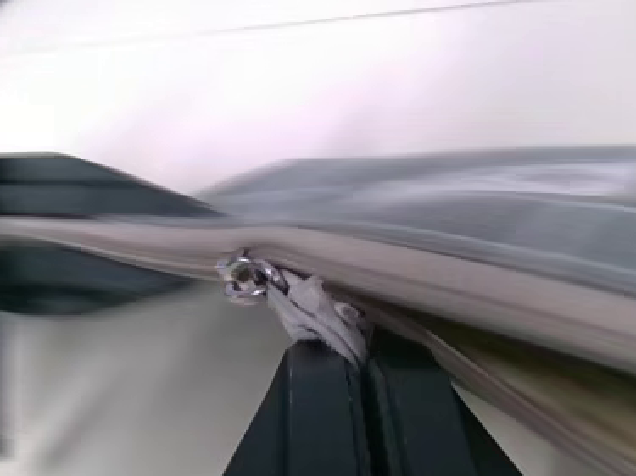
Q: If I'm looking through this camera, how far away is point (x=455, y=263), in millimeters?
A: 82 mm
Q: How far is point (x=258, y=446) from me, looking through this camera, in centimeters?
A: 6.6 cm
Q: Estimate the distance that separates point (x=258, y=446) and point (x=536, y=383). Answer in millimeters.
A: 35 mm
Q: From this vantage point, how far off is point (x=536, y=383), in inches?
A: 3.1 in
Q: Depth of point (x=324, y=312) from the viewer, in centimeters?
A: 8.4 cm
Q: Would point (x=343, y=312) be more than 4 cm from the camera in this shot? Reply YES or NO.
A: YES
